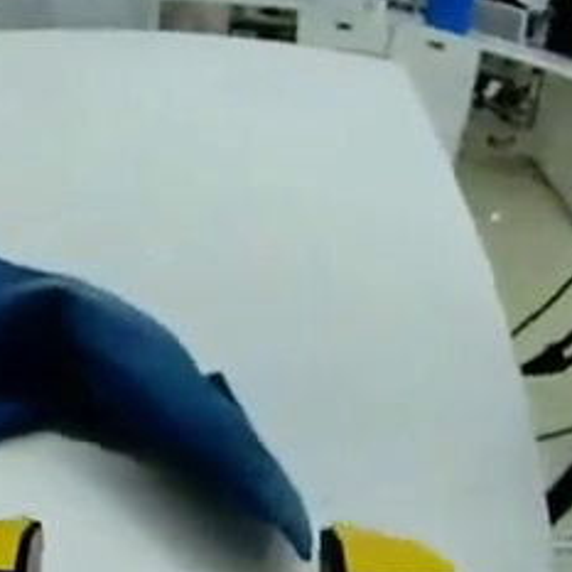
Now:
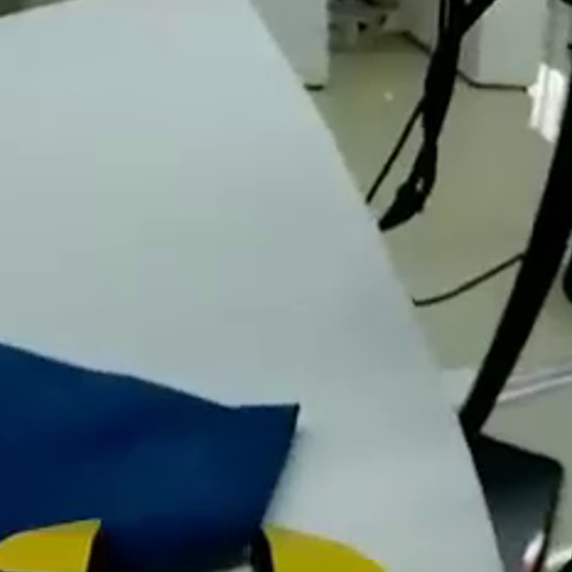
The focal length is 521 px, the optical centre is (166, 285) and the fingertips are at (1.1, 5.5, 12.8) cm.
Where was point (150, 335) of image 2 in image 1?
[268, 392]
